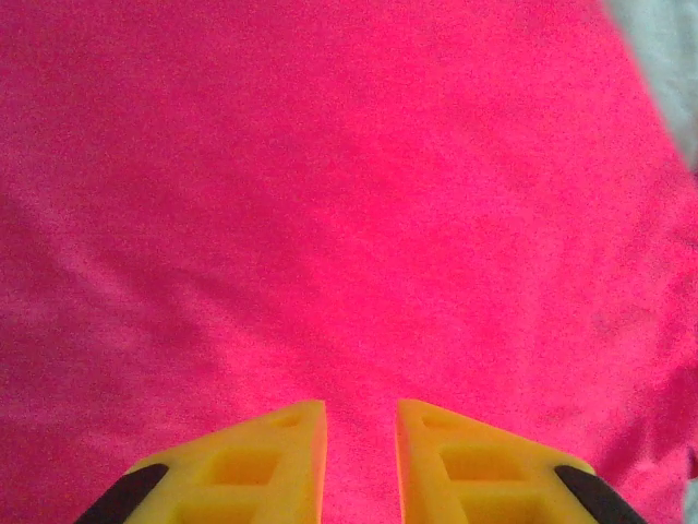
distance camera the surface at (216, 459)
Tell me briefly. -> About 68 mm from the camera.
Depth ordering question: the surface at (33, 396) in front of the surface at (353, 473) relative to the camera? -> yes
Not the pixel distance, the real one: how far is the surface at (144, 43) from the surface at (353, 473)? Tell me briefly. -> That's roughly 142 mm.
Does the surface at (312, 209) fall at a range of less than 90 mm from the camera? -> no
